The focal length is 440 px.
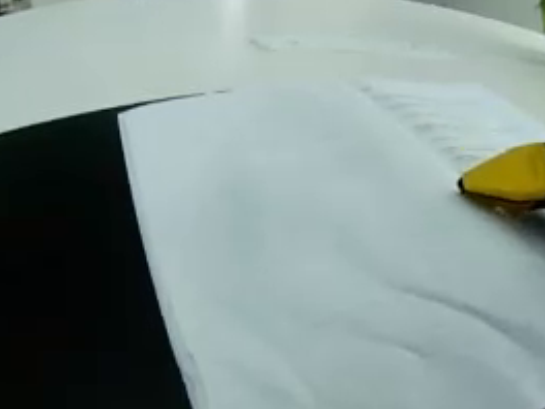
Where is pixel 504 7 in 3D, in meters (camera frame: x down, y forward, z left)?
(-1.399, 2.410, -1.488)

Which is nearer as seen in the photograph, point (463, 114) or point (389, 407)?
point (389, 407)

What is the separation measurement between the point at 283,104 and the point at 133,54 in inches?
8.56

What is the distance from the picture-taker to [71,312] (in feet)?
0.518

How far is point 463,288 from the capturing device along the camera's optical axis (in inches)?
6.92

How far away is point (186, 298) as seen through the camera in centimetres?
16.7

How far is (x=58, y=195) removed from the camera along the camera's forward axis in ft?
0.729

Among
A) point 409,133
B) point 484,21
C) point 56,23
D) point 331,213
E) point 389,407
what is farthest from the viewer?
point 484,21

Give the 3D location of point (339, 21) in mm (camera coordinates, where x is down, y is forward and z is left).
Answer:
(-298, 653, -101)

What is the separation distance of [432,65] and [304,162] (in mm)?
348

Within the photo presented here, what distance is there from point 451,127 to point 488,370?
0.727 feet

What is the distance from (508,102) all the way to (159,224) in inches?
16.51

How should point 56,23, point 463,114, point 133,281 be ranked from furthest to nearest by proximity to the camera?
point 56,23, point 463,114, point 133,281

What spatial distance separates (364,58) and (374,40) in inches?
4.86

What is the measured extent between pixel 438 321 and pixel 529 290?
57 mm

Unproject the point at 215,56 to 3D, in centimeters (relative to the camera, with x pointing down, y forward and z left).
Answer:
(-15.5, 43.4, 6.0)

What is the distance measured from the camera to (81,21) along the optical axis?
0.613m

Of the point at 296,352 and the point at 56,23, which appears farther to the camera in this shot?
the point at 56,23

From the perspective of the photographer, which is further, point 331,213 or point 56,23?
point 56,23

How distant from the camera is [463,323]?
6.29 inches

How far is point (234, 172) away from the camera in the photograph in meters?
0.243

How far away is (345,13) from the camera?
0.731 metres

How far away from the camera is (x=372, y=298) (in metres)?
0.170
